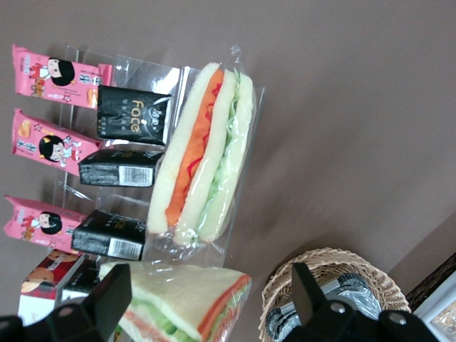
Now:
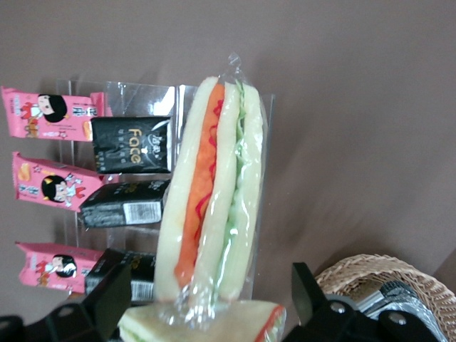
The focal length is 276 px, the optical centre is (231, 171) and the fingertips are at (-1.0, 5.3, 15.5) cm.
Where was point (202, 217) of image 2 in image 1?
[192, 176]
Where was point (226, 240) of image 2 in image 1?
[210, 195]
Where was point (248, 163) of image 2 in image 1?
[236, 138]
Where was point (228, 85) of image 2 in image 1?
[227, 72]
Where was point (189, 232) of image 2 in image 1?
[180, 185]
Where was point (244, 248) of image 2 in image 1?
[224, 201]
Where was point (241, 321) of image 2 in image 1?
[212, 280]
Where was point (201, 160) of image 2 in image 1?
[197, 130]
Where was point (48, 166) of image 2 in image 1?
[48, 126]
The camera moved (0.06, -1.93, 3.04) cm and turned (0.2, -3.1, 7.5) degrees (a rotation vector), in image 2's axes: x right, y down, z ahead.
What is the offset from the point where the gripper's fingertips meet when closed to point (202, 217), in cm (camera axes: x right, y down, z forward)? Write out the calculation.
Same point in image 1: (192, 176)
Lens distortion: small
With the camera's turn undone = (192, 176) rotated by (-0.2, 3.1, -7.5) degrees = (208, 181)
Disparity in y = 181 − 217 = -36 px
Pixels from centre = 181 − 171 = 10 px
Depth = (focal length × move down − pixels from centre × move ahead) / disparity = (276 × (-1.93) − 10 × 3.04) / (-36) = (-532.68 − 30.4) / (-36) = -563.08 / (-36) = 15.6 cm
Right of the camera = (x − centre x) × depth / focal length = (202 − 231) × 15.6 / 276 = -1.6 cm
Down from the camera = (y − centre y) × depth / focal length = (217 − 171) × 15.6 / 276 = 2.6 cm
Offset = (right, down, depth) − fingertips = (-1.6, 2.6, 15.6) − (-1.0, 5.3, 15.5) = (-0.6, -2.7, 0.1) cm
Between the fingers? no
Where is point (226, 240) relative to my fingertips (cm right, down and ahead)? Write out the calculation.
Same point in image 1: (210, 195)
Lens distortion: small
With the camera's turn undone = (210, 195) rotated by (-0.2, 3.1, -7.5) degrees = (228, 197)
Disparity in y = 197 − 240 = -43 px
Pixels from centre = 197 − 171 = 26 px
Depth = (focal length × move down − pixels from centre × move ahead) / disparity = (276 × (-1.93) − 26 × 3.04) / (-43) = (-532.68 − 79.04) / (-43) = -611.72 / (-43) = 14.2 cm
Right of the camera = (x − centre x) × depth / focal length = (226 − 231) × 14.2 / 276 = -0.3 cm
Down from the camera = (y − centre y) × depth / focal length = (240 − 171) × 14.2 / 276 = 3.5 cm
Offset = (right, down, depth) − fingertips = (-0.3, 3.5, 14.2) − (-1.0, 5.3, 15.5) = (0.7, -1.8, -1.3) cm
Between the fingers? no
